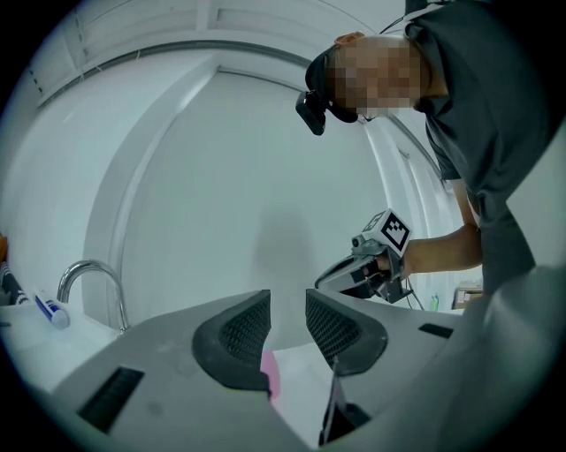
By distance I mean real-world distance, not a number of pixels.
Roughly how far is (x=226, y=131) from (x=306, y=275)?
798 millimetres

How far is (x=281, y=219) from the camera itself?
565mm

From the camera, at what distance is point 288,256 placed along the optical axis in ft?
1.779

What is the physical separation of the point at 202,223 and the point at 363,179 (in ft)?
3.223

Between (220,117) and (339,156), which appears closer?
(220,117)

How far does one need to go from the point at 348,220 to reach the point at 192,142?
2.938 feet

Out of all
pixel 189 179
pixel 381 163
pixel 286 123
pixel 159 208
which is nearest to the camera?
pixel 159 208

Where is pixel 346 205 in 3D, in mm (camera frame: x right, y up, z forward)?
(352, 119, 710)

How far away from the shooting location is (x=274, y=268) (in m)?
0.514

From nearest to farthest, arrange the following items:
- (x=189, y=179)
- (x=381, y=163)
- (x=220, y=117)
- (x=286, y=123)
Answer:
(x=189, y=179)
(x=220, y=117)
(x=286, y=123)
(x=381, y=163)

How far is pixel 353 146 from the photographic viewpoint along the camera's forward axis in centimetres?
88.1

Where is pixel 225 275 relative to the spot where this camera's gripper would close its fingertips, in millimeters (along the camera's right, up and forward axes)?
(-223, -129, 339)

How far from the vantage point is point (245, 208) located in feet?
1.719

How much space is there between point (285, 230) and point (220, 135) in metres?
0.571

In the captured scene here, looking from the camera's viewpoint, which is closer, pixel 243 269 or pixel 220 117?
pixel 243 269

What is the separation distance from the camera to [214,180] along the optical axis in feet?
1.656

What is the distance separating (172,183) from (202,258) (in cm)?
33.7

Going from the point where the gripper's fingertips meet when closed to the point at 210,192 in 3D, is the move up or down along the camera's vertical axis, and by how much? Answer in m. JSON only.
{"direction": "up", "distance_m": 0.192}

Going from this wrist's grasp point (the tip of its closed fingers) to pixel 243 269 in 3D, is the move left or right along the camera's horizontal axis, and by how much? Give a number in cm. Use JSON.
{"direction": "left", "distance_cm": 15.9}

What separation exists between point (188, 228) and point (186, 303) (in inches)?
10.90

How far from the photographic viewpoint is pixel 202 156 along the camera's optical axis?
50.5 cm

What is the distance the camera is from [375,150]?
3.227 ft

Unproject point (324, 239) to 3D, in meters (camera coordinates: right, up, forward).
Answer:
(0.190, -0.064, 0.614)

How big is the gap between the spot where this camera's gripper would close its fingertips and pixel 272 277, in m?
0.425

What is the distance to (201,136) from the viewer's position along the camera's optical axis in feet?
1.710

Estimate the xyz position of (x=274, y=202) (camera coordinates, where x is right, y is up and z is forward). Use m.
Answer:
(-0.040, 0.102, 0.570)
